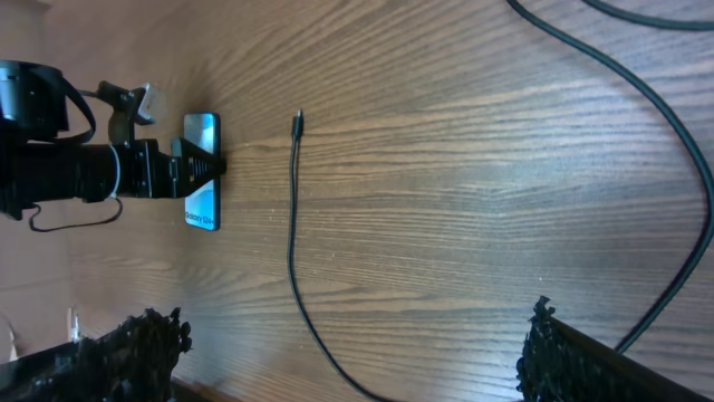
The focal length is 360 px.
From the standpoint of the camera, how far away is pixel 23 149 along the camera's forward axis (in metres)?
0.325

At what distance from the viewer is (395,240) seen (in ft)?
1.111

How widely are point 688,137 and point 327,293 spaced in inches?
12.62

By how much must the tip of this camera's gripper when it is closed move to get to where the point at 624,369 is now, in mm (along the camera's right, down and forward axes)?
(49, -4, -30)

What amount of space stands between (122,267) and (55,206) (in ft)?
1.021

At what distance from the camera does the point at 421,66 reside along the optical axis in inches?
12.24

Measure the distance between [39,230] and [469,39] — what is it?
968mm

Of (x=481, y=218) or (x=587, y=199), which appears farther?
(x=481, y=218)

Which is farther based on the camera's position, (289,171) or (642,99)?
(289,171)

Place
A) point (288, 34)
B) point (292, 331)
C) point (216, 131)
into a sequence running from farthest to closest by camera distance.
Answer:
1. point (216, 131)
2. point (292, 331)
3. point (288, 34)

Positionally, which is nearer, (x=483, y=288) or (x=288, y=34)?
(x=483, y=288)

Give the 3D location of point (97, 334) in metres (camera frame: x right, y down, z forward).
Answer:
(-0.557, 0.294, 0.780)

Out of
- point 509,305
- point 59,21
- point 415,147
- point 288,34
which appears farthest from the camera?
point 59,21

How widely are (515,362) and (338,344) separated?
0.590 feet

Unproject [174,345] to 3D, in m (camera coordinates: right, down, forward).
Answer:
(-0.047, 0.038, 0.094)

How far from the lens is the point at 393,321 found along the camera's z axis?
0.348m

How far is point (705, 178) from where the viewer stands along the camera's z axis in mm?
211

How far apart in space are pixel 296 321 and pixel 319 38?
0.313 metres

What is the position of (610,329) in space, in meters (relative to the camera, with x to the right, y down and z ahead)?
(0.178, 0.091, 0.248)

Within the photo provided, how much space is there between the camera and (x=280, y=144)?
415 mm

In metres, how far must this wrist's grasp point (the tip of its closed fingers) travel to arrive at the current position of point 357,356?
0.309

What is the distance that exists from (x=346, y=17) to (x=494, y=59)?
0.504ft

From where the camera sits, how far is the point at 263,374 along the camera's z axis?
46.4 centimetres

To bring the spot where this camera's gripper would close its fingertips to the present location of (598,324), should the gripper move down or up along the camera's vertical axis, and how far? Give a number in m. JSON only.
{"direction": "down", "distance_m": 0.053}

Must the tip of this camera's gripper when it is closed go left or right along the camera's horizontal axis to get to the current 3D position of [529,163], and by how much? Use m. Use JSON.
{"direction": "right", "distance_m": 0.131}

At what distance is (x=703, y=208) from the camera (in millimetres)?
217

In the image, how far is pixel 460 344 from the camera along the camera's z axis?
0.311 meters
